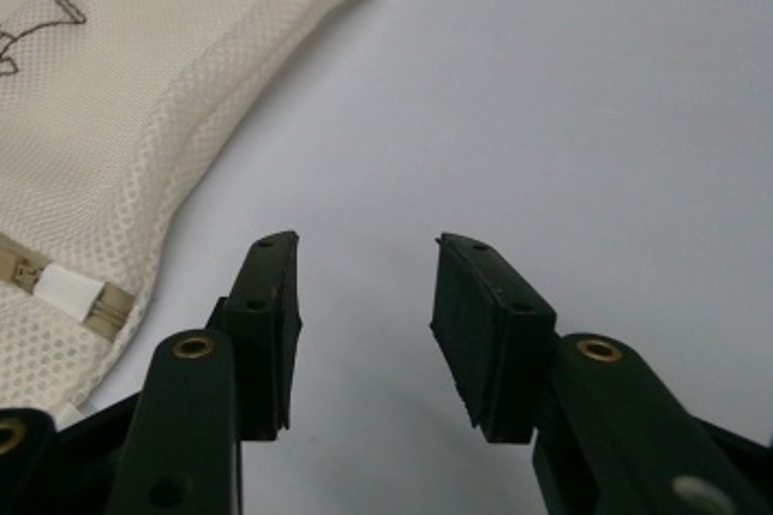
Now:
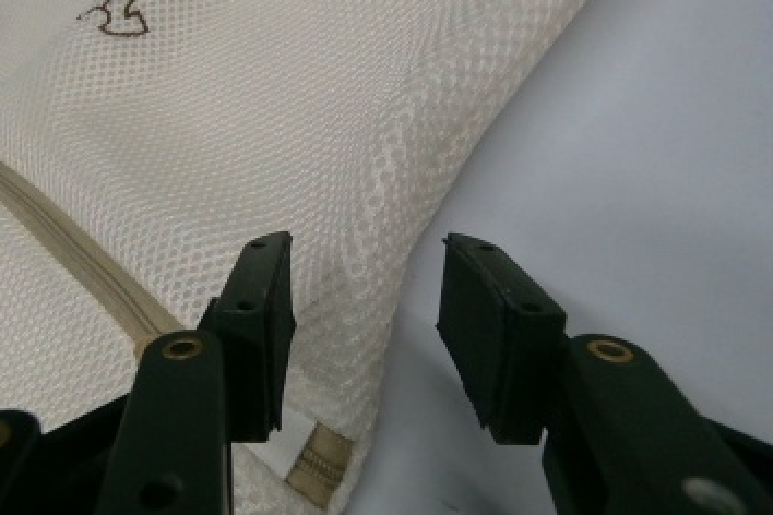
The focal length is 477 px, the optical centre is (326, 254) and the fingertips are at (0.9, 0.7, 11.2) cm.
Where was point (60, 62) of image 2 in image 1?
out of view
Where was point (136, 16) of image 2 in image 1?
[8, 61]
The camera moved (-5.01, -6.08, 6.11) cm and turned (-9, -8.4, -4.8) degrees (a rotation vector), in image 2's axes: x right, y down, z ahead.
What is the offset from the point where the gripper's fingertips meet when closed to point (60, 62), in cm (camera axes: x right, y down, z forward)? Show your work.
In image 1: out of view, so can't triangulate
Depth by eye ≈ 22.4 cm
Right of the camera ≈ -12.7 cm
Down from the camera ≈ -9.2 cm
From the fingertips = (right, down, depth) - fingertips = (-12.7, -9.2, 22.4) - (0.9, 0.7, 11.2) = (-13.6, -9.9, 11.2) cm
Would the fingertips close on that exact spot? no
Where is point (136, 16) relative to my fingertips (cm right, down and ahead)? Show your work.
In image 1: (8, 61)
Lens distortion: small
With the camera's turn undone = (8, 61) rotated by (9, 8.4, 4.8) degrees = (100, -36)
Disparity in y = -36 - 16 = -52 px
Pixels from centre = -36 - 254 = -290 px
Depth = (focal length · move down - pixels from centre · move ahead) / disparity = (477 · (-6.08) - (-290) · 6.11) / (-52) = (-2900.16 - (-1771.9)) / (-52) = -1128.26 / (-52) = 21.7 cm
Right of the camera ≈ -8.7 cm
Down from the camera ≈ -11.0 cm
From the fingertips = (right, down, depth) - fingertips = (-8.7, -11.0, 21.7) - (0.9, 0.7, 11.2) = (-9.6, -11.7, 10.5) cm
Would the fingertips close on that exact spot? no
